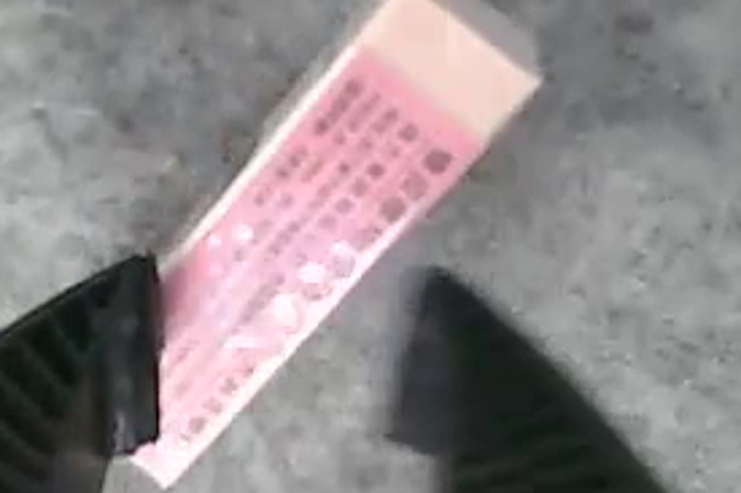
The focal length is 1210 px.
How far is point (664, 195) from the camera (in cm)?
12.9
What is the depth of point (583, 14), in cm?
12.2
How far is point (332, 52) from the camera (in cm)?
12.4
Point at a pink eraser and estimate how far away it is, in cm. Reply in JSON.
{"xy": [354, 176], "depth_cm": 12.7}
